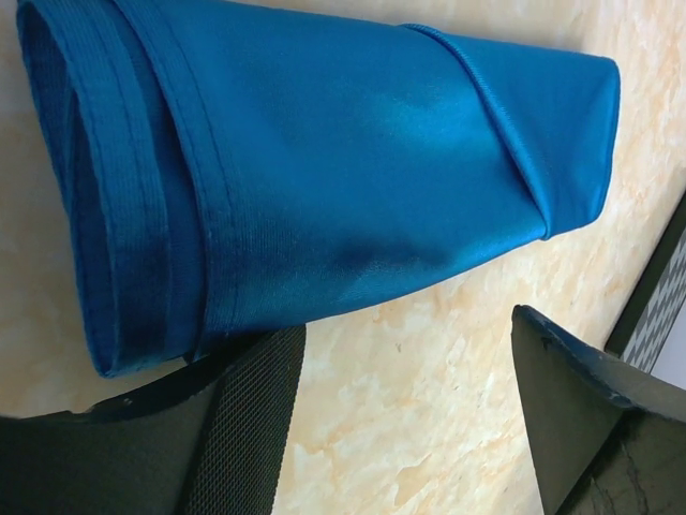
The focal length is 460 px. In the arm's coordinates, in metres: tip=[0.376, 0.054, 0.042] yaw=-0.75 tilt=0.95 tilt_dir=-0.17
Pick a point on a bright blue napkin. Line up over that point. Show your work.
Bright blue napkin: pixel (309, 160)
Spot straight below the gripper: (345, 290)
Offset right in the image ~ -0.031 m
Offset up in the image ~ 0.055 m
Image right, in the arm's axes = (cos(yaw), sin(yaw)) = (cos(-0.75), sin(-0.75)) = (0.732, -0.682)
Image up, in the arm's axes = (-sin(yaw), cos(yaw)) = (0.682, 0.732)
Move = offset right * image right + offset up * image up = -0.031 * (0.732, -0.682) + 0.055 * (0.682, 0.732) = (0.015, 0.061) m
Target = tip + move = (0.376, 0.054) + (0.015, 0.061) = (0.391, 0.115) m
Distance to move = sqrt(0.015**2 + 0.061**2) = 0.063 m
Lined up before the move (within 0.02 m)? 0.063 >= 0.02, so no
